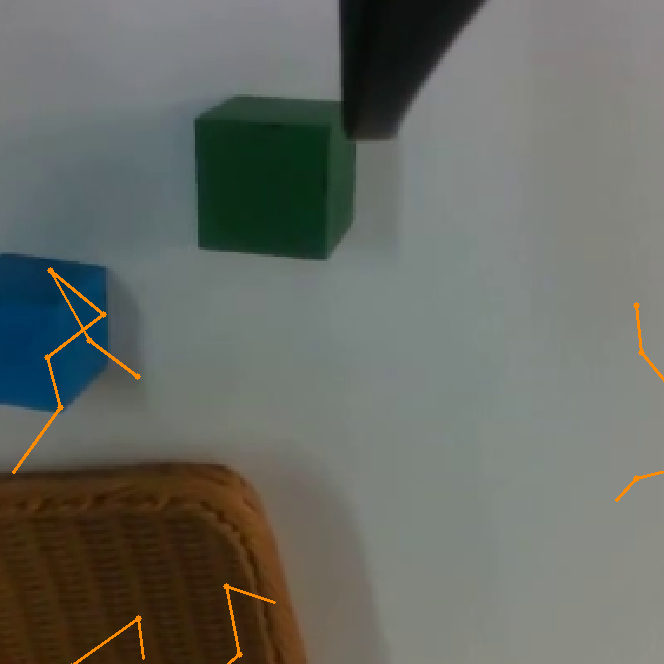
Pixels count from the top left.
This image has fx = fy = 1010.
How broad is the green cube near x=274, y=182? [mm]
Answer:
61 millimetres.
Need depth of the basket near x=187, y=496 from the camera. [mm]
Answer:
407 millimetres.
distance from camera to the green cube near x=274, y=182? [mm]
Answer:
358 millimetres.
